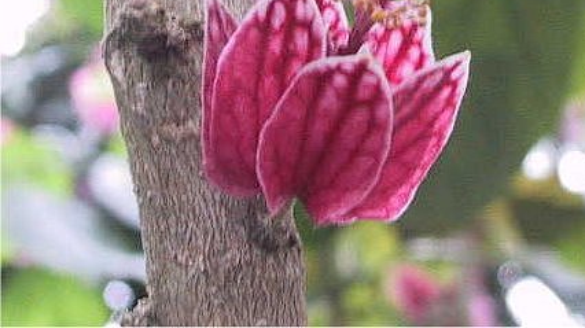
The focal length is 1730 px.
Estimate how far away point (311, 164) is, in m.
0.20
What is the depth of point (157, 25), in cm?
18.5
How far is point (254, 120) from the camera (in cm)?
19.6
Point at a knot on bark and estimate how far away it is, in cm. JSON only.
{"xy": [151, 29], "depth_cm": 18.5}
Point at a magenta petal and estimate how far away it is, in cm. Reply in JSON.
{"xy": [258, 80], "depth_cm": 19.4}
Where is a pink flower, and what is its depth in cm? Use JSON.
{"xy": [328, 95], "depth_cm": 19.3}
